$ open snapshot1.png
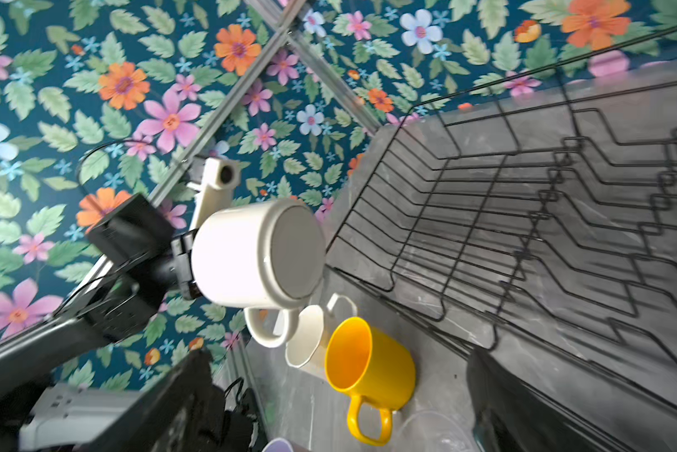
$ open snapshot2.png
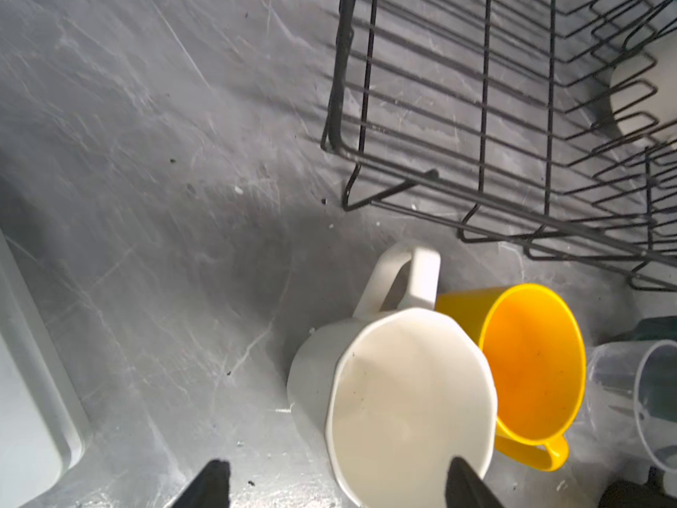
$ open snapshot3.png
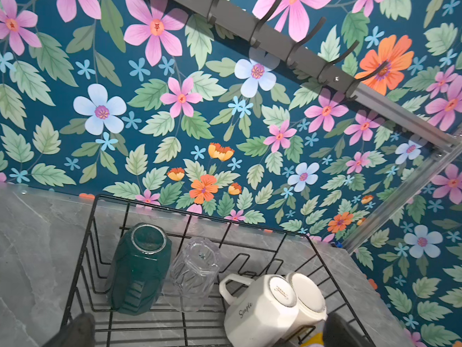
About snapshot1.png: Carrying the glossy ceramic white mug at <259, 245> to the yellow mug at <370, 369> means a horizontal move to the right in the frame.
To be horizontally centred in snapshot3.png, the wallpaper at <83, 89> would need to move right.
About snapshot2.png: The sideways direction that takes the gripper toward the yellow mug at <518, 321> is right.
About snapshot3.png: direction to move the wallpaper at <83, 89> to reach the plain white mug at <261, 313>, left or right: right
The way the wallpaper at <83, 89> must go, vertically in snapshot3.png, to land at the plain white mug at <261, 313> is down.
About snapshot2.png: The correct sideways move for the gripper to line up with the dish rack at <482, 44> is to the right.
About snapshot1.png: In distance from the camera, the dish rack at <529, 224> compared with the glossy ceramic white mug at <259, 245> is farther.
